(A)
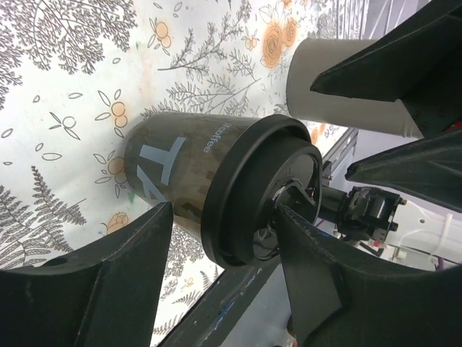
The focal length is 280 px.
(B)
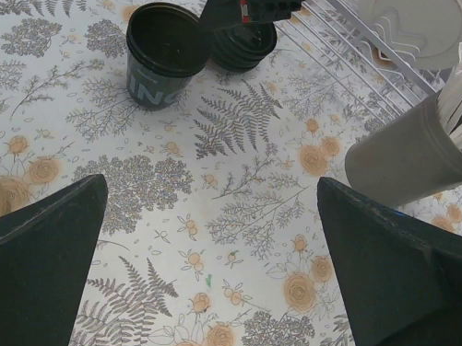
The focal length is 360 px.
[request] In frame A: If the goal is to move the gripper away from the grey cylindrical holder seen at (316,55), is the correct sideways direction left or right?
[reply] left
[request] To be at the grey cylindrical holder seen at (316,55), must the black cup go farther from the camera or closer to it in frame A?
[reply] farther
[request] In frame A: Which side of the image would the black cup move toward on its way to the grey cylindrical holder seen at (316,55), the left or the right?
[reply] right
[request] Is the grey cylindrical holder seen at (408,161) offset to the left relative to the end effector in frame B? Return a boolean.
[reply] false
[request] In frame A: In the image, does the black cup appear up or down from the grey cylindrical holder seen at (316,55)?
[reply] down
